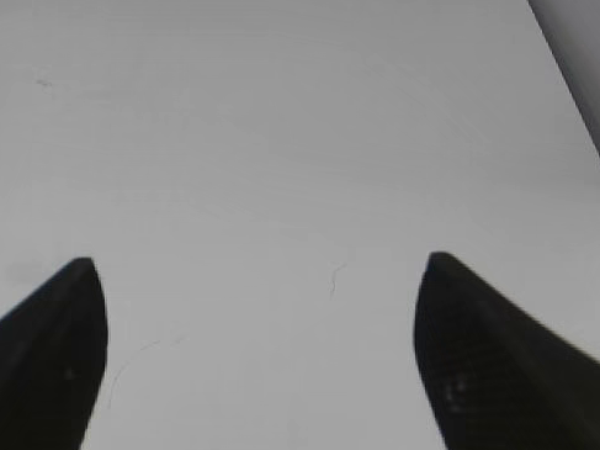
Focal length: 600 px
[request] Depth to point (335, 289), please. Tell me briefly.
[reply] The depth of point (335, 289) is 368 mm.
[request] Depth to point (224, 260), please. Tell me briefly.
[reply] The depth of point (224, 260) is 370 mm.
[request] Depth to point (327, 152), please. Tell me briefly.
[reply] The depth of point (327, 152) is 425 mm.
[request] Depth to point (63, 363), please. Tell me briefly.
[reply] The depth of point (63, 363) is 98 mm.
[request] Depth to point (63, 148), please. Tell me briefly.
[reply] The depth of point (63, 148) is 402 mm.
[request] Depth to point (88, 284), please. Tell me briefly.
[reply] The depth of point (88, 284) is 107 mm.
